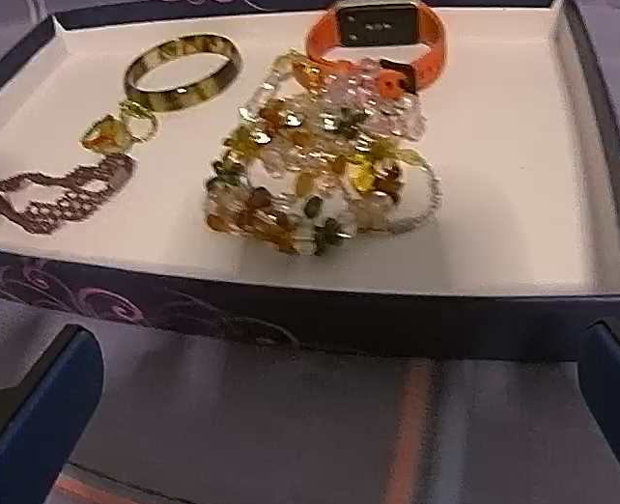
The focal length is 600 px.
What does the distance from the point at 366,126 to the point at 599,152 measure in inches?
3.37

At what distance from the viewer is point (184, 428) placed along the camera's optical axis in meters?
0.165

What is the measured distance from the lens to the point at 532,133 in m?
0.222

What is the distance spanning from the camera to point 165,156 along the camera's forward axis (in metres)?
0.249

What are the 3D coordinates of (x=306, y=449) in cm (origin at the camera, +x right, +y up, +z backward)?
(-0.1, -5.4, -15.5)

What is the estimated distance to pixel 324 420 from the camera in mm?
160

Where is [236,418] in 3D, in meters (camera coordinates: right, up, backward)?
(-0.021, -0.048, -0.165)

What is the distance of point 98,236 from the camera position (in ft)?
0.730

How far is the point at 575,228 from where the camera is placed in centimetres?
18.7

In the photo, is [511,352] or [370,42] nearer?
[511,352]

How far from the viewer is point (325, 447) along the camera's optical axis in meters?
0.154

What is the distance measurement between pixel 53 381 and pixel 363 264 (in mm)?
118

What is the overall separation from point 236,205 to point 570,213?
0.385ft

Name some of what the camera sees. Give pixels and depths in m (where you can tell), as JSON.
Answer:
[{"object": "orange watch", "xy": [382, 35], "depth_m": 0.274}, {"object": "tortoiseshell bangle", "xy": [181, 74]}, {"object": "purple bead bracelet", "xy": [58, 195]}, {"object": "dark blue tray", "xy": [236, 310], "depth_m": 0.165}, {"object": "amber ring", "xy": [116, 132]}]

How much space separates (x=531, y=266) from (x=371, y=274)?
0.052 meters

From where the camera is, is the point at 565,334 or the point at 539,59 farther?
the point at 539,59

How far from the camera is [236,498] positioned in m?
0.148
